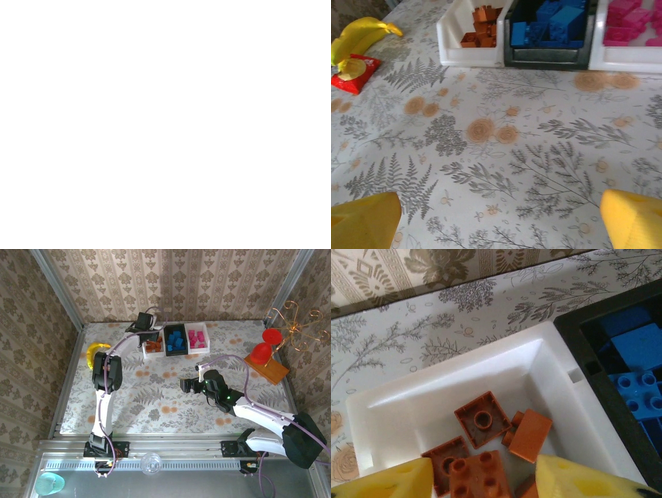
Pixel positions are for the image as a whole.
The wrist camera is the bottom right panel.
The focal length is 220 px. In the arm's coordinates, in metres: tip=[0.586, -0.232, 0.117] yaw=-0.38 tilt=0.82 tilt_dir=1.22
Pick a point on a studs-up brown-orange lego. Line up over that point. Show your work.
Studs-up brown-orange lego: pixel (481, 486)
Where the gripper would land: (486, 468)
Gap right in the picture ≈ -0.003 m
Gap up in the picture ≈ -0.010 m
Picture right, in the arm's axes = (cos(yaw), sin(yaw)) = (cos(-0.38), sin(-0.38)) = (0.929, -0.371)
Picture up, in the arm's axes = (-sin(yaw), cos(yaw)) = (0.371, 0.929)
Move = gap right · picture right + gap up · picture up = -0.003 · (0.929, -0.371) + (-0.010) · (0.371, 0.929) = (-0.006, -0.008) m
New position = tip + move = (0.586, -0.232) + (-0.006, -0.008) = (0.580, -0.240) m
Distance to move = √((-0.006)² + (-0.008)²) = 0.010 m
Lined up before moving (within 0.02 m)? 0.010 < 0.02, so yes
